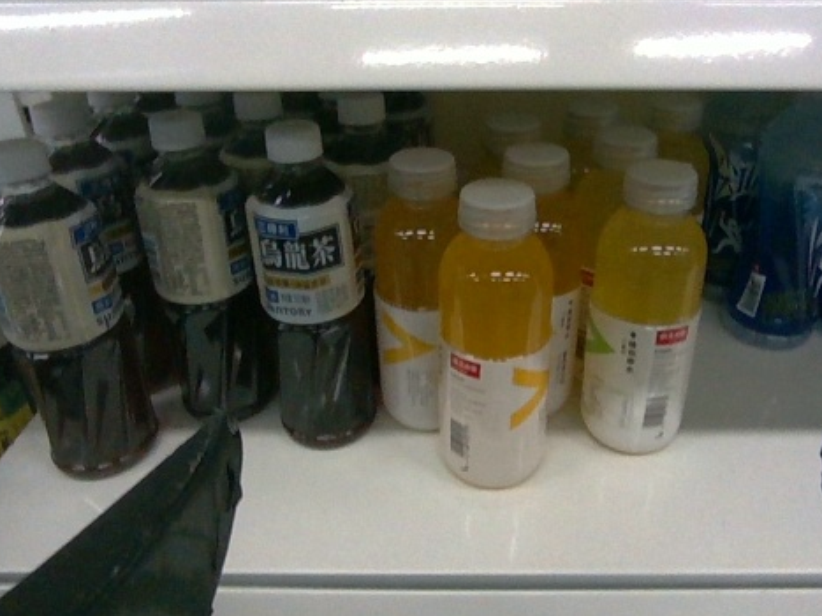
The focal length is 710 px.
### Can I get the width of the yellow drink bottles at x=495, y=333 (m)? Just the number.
0.06

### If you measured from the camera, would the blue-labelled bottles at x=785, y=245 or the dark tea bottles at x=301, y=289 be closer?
dark tea bottles

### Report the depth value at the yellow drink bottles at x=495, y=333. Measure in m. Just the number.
0.37

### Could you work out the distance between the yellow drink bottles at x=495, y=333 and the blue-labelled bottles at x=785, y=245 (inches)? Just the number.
11

